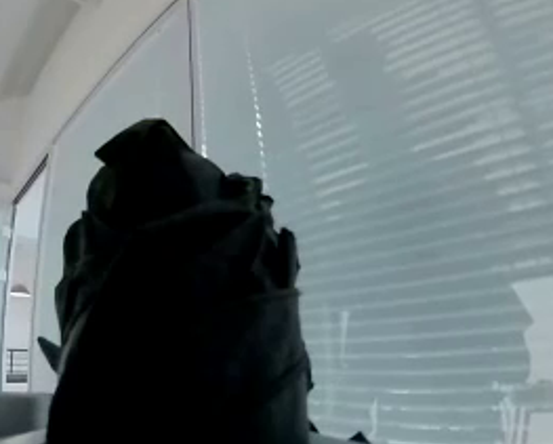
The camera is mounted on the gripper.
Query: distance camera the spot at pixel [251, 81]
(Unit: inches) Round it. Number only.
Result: 29
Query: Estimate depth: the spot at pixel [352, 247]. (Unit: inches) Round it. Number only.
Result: 20
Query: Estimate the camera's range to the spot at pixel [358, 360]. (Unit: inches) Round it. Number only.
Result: 18
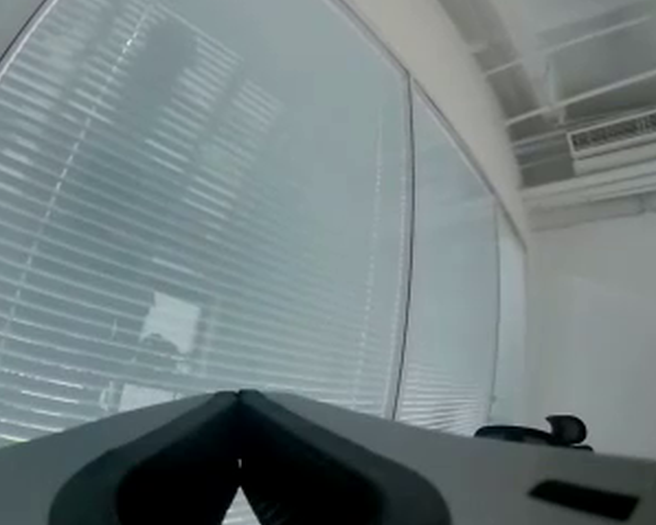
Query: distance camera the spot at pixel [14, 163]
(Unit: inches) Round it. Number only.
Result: 12
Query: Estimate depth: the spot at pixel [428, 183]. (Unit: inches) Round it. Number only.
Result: 52
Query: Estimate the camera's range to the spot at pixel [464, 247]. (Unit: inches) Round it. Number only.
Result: 61
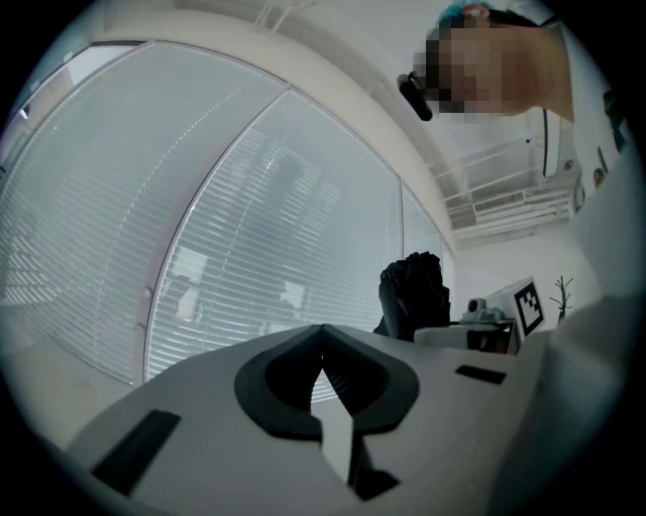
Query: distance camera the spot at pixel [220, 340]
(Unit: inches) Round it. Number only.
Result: 14
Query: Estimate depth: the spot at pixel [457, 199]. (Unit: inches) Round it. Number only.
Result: 91
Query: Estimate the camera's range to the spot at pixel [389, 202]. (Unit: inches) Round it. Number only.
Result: 40
